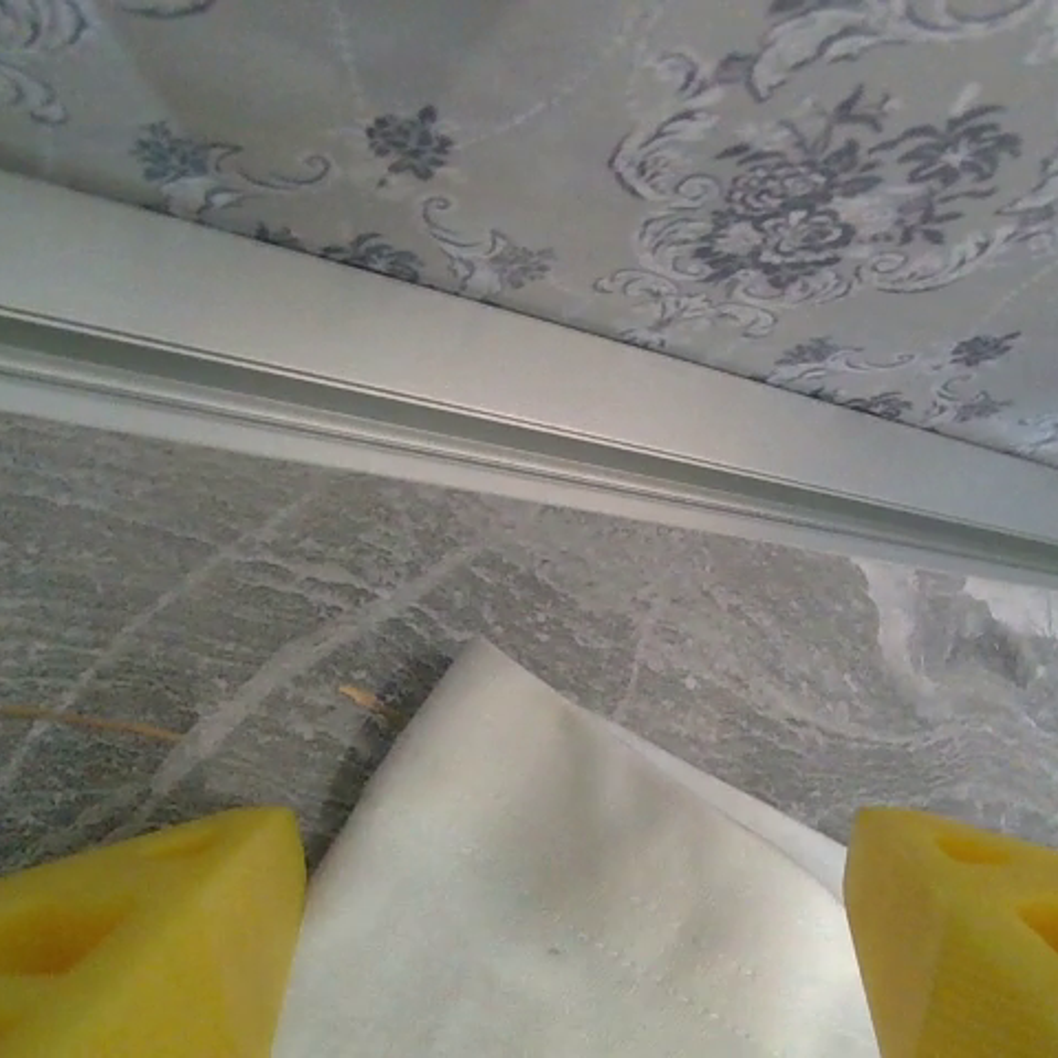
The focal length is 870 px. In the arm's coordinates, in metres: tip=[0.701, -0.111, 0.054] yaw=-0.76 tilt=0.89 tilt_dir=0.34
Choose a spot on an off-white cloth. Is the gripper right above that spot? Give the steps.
Off-white cloth: pixel (538, 887)
Where the gripper would land: (499, 849)
Error right in the image ~ 0.006 m
Error up in the image ~ -0.004 m
Image right, in the arm's axes = (cos(yaw), sin(yaw)) = (cos(-0.76), sin(-0.76)) = (0.725, -0.689)
Image up, in the arm's axes = (-sin(yaw), cos(yaw)) = (0.689, 0.725)
Move = error right * image right + error up * image up = 0.006 * (0.725, -0.689) + (-0.004) * (0.689, 0.725) = (0.002, -0.007) m
New position = tip + move = (0.701, -0.111) + (0.002, -0.007) = (0.703, -0.118) m
Distance to move = sqrt(0.002**2 + (-0.007)**2) = 0.007 m
Lined up (within 0.02 m)? 0.007 < 0.02, so yes
